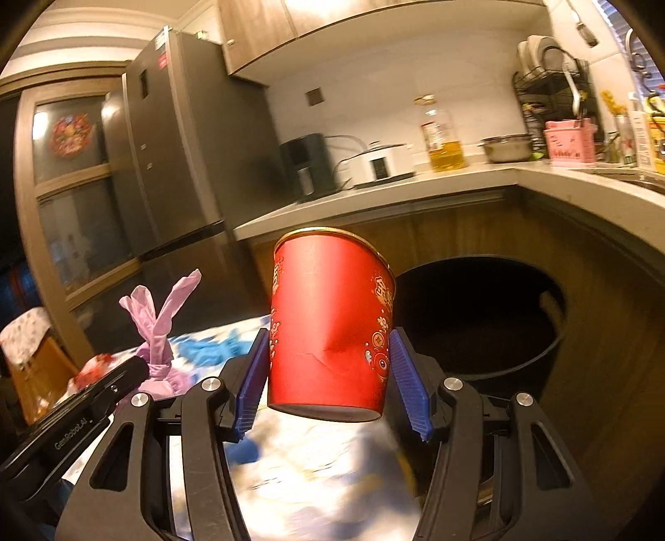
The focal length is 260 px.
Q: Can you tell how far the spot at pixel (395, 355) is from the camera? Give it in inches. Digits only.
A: 4.2
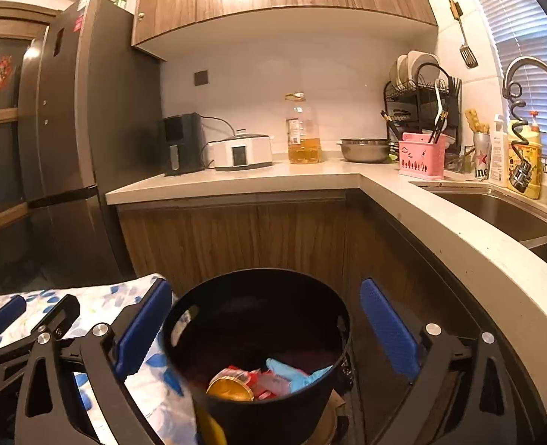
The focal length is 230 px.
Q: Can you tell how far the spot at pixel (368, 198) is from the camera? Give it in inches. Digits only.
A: 26.1
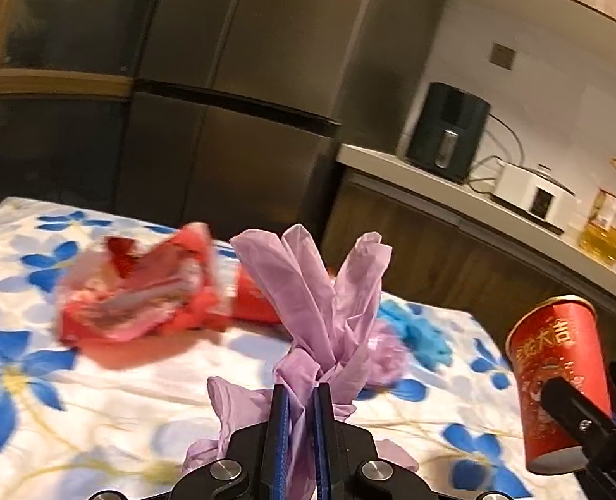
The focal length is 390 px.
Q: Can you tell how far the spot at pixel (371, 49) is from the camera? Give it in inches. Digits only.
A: 34.2
